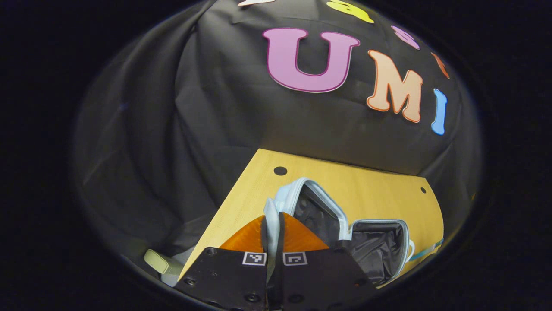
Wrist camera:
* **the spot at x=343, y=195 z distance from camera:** 44.0 centimetres.
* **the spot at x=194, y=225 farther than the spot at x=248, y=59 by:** 32.8 centimetres.
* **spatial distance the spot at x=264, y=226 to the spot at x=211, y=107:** 57.8 centimetres.
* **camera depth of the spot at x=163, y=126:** 42.0 centimetres.
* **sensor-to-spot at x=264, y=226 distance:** 11.0 centimetres.
